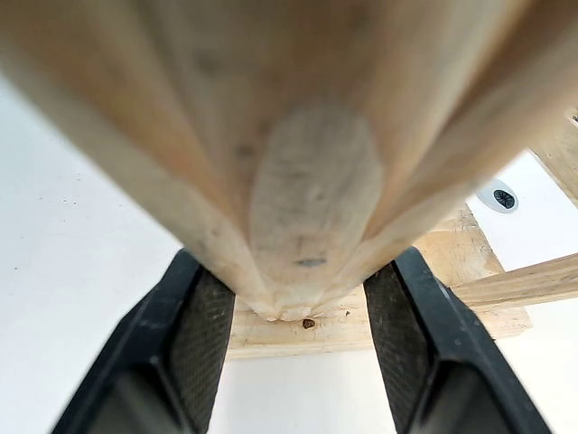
How far is the spot at pixel (x=452, y=244) from me, looking through this camera in centimeters?
21.3 cm
Looking at this photo, what's the depth of the spot at pixel (x=499, y=106) in centimeters?
4.0 cm
Need depth of the spot at pixel (x=408, y=111) from the camera. (in centimeters)
4.2 cm
